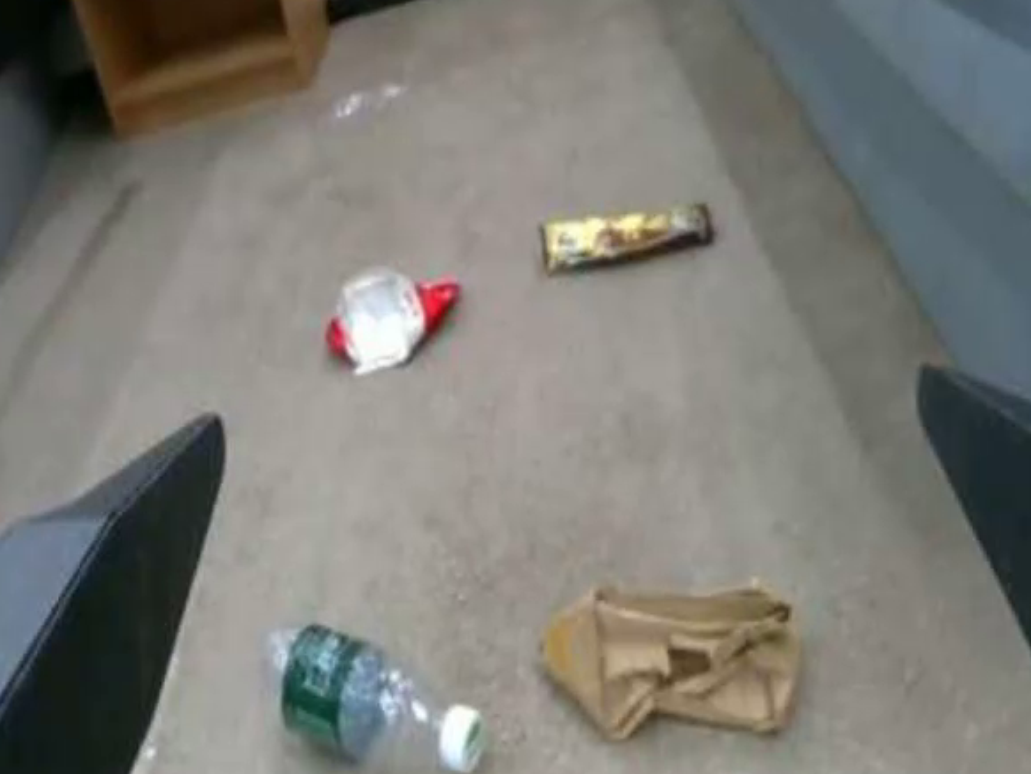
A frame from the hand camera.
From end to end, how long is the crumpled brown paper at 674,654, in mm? Maybe 178 mm.
